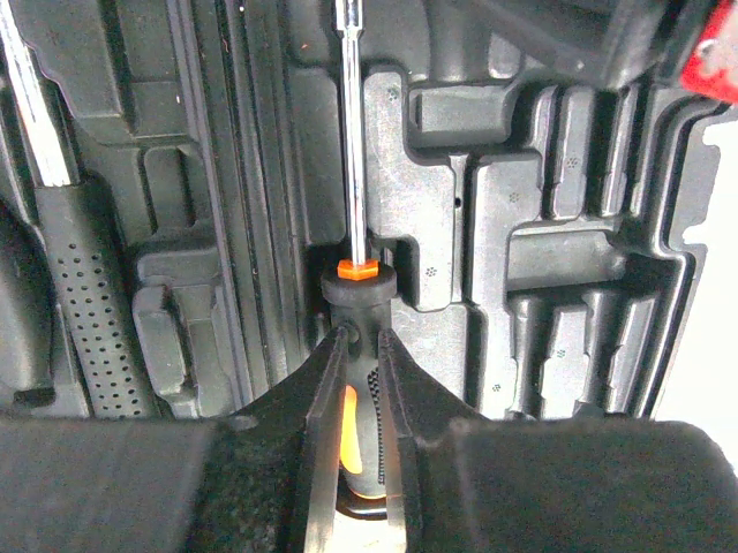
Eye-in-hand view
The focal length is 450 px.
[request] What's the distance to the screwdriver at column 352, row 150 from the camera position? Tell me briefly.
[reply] 12.5 cm from the camera.
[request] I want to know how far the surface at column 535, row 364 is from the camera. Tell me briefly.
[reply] 17.0 cm from the camera.
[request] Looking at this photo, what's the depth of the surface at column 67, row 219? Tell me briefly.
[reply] Close to 12.6 cm.
